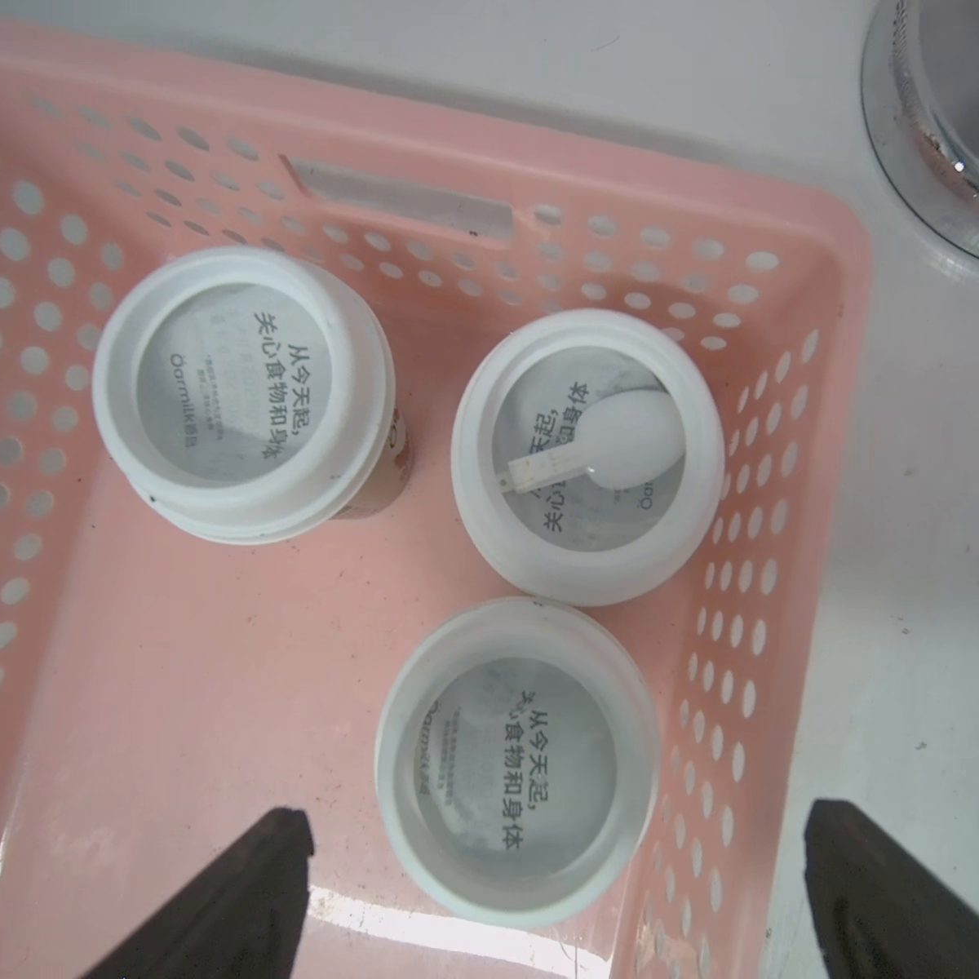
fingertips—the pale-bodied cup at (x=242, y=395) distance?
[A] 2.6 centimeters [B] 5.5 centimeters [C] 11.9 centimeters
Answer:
C
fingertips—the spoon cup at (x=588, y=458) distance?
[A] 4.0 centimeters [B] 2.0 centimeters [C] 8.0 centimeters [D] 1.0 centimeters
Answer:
C
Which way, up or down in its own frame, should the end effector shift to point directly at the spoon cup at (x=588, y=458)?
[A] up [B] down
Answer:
A
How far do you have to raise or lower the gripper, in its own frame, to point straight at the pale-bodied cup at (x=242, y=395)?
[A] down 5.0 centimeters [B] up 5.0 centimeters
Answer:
B
